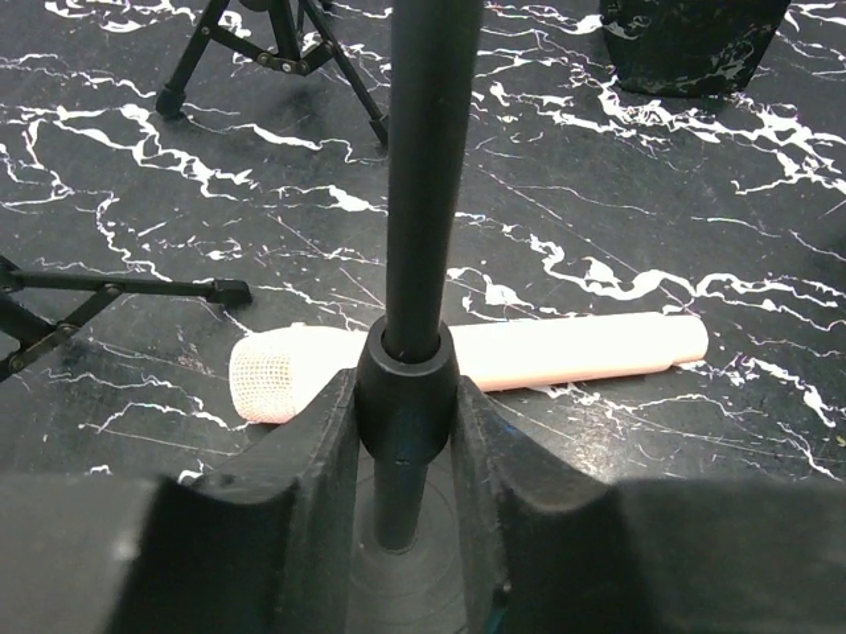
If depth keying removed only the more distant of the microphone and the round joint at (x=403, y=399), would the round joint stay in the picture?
yes
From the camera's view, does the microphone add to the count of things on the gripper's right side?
no
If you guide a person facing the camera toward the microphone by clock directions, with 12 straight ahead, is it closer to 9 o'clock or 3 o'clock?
3 o'clock
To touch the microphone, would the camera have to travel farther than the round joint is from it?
yes
